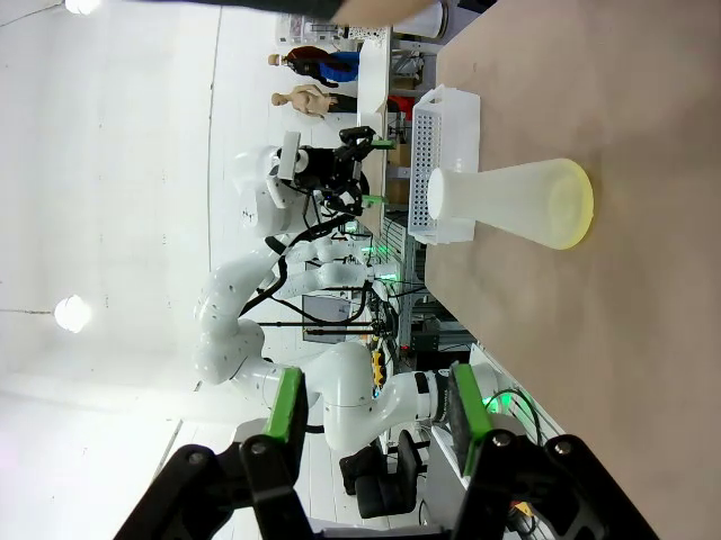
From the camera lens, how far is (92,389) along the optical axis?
11.933ft

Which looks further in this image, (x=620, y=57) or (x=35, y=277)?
(x=35, y=277)

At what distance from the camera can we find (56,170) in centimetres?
394.2

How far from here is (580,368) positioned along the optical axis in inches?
15.82

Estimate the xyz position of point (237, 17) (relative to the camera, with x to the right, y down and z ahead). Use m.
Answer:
(-1.508, -3.156, 4.030)

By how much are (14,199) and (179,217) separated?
2.446 m

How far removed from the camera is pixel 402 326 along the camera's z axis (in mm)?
2021

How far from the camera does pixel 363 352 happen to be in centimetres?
86.5

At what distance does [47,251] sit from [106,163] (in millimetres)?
1404

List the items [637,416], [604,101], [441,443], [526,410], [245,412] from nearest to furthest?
[637,416] → [604,101] → [526,410] → [441,443] → [245,412]

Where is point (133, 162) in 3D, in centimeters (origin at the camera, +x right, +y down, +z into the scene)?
(-272.7, -138.8, 418.2)

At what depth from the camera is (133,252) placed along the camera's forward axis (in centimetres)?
442.0

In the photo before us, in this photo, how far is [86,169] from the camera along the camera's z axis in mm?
4057

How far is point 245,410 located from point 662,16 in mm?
4197

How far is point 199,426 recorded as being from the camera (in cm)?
344.4

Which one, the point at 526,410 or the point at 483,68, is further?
the point at 526,410

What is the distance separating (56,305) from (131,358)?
1302 mm

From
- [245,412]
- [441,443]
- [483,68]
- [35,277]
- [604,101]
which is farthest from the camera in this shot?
[35,277]

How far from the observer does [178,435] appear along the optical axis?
3.254 m

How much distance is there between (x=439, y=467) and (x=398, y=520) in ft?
6.554

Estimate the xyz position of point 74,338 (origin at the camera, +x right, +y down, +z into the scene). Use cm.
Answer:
(-381.9, 78.9, 441.9)

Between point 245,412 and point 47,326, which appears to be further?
point 47,326

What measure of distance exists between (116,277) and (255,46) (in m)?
3.286
